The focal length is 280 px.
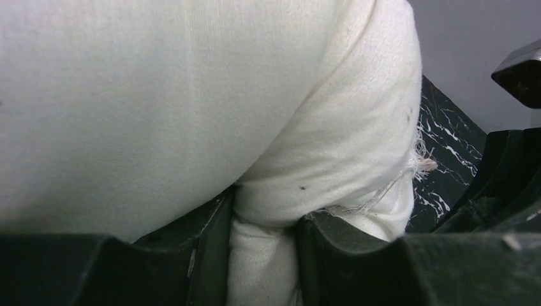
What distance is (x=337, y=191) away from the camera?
104 mm

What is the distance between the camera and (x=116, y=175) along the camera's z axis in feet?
0.243

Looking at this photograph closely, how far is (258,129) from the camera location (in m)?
0.092

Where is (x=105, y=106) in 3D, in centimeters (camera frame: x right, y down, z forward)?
(-3.8, -1.2, 6.6)

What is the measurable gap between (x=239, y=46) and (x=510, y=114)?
1.891 feet

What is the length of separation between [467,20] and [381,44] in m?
0.435

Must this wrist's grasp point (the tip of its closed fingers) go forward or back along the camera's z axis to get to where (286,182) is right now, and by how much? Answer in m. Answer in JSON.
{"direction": "back", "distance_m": 0.044}

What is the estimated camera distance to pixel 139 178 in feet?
0.257

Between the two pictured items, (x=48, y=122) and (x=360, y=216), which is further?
(x=360, y=216)

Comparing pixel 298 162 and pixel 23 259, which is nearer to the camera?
pixel 23 259

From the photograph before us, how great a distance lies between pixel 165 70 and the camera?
0.072 metres

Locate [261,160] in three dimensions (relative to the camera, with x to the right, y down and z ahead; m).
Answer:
(-0.002, 0.002, 0.105)

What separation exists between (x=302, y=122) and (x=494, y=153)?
0.575 feet

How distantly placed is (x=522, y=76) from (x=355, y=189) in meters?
0.175

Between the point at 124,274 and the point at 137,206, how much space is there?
0.046 metres

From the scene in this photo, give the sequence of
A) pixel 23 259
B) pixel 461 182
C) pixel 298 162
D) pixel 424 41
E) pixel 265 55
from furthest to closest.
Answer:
pixel 424 41 > pixel 461 182 > pixel 298 162 > pixel 265 55 > pixel 23 259

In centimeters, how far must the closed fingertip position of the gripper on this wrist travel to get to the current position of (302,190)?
4.9

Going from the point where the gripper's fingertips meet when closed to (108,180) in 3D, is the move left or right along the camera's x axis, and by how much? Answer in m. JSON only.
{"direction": "left", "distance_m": 0.040}

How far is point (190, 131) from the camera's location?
0.269 feet

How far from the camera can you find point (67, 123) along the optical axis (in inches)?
2.47

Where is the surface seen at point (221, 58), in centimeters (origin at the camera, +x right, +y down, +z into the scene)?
(-1.2, -2.7, 7.8)

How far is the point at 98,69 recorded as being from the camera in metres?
0.063

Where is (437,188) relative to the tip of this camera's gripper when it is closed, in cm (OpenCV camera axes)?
(21.8, 2.3, 19.1)

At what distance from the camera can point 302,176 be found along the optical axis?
104 mm

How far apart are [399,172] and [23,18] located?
127 mm

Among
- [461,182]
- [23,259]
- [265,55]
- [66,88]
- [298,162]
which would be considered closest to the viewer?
[23,259]

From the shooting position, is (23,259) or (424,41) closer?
(23,259)
